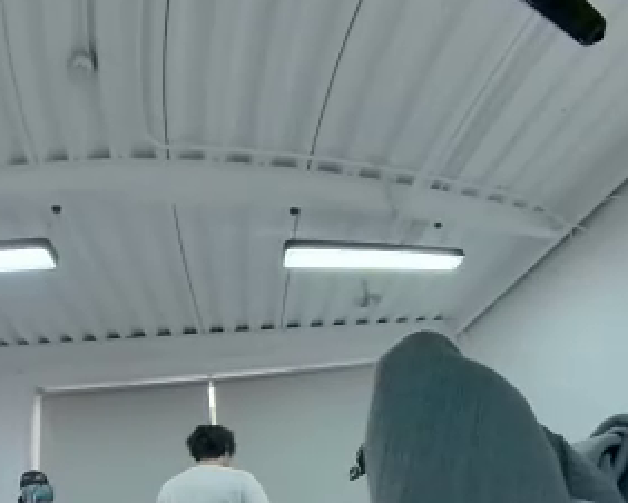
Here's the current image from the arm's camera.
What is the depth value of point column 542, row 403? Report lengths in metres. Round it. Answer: 2.35 m.
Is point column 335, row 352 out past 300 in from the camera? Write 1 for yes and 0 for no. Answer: 0
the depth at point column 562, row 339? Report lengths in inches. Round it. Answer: 88 in.
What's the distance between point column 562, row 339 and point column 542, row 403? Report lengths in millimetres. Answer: 701 mm.
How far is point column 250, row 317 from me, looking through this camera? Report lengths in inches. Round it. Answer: 126 in.
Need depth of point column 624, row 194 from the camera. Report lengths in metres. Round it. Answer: 1.78 m.
